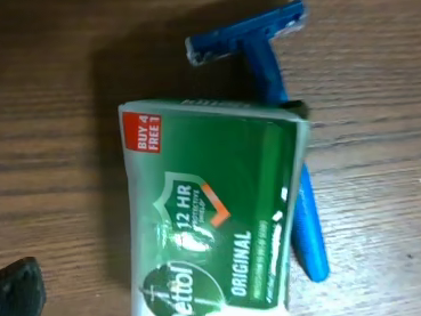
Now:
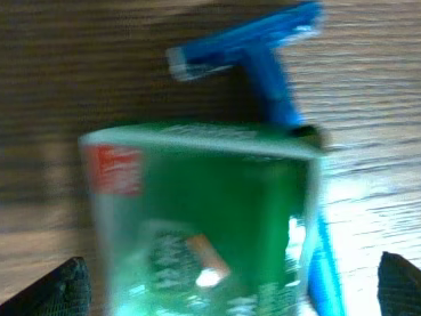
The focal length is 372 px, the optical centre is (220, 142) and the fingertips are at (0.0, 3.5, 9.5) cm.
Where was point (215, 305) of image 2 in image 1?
[217, 241]
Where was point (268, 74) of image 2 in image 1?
[264, 61]
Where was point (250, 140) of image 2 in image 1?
[251, 109]
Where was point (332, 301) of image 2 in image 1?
[315, 255]
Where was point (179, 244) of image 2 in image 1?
[189, 193]
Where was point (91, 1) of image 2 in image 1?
[121, 1]
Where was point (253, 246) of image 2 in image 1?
[251, 194]
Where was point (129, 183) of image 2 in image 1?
[154, 143]
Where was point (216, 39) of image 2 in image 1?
[222, 31]
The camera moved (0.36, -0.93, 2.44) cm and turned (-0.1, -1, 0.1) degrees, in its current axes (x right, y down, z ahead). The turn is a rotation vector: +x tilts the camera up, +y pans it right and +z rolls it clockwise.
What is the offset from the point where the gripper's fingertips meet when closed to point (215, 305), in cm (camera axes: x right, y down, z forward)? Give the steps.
In image 1: (217, 241)
Lens distortion: small
Corrected for the turn = (217, 241) rotated by (0.1, 1, -0.1) degrees = (224, 240)
Disparity in y = 240 - 305 = -65 px
Pixels from centre = 240 - 142 = 98 px
Depth = (focal length · move down - pixels from centre · move ahead) / disparity = (372 · (-0.93) - 98 · 2.44) / (-65) = (-345.96 - 239.12) / (-65) = -585.08 / (-65) = 9.0 cm
Right of the camera = (x - centre x) · depth / focal length = (215 - 220) · 9.0 / 372 = -0.1 cm
Down from the camera = (y - centre y) · depth / focal length = (305 - 142) · 9.0 / 372 = 3.9 cm
Offset = (right, down, depth) - fingertips = (-0.1, 3.9, 9.0) - (0.0, 3.5, 9.5) = (-0.1, 0.4, -0.5) cm
Would the fingertips close on that exact spot? yes
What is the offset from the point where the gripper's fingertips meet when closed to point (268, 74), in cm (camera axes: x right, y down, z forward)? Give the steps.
In image 1: (264, 61)
Lens distortion: small
Corrected for the turn = (264, 61) rotated by (0.1, 1, -0.1) degrees = (270, 60)
Disparity in y = 60 - 74 = -14 px
Pixels from centre = 60 - 142 = -82 px
Depth = (focal length · move down - pixels from centre · move ahead) / disparity = (372 · (-0.93) - (-82) · 2.44) / (-14) = (-345.96 - (-200.08)) / (-14) = -145.88 / (-14) = 10.4 cm
Right of the camera = (x - centre x) · depth / focal length = (268 - 220) · 10.4 / 372 = 1.3 cm
Down from the camera = (y - centre y) · depth / focal length = (74 - 142) · 10.4 / 372 = -1.9 cm
Offset = (right, down, depth) - fingertips = (1.3, -1.9, 10.4) - (0.0, 3.5, 9.5) = (1.3, -5.4, 0.9) cm
Would the fingertips close on that exact spot? no
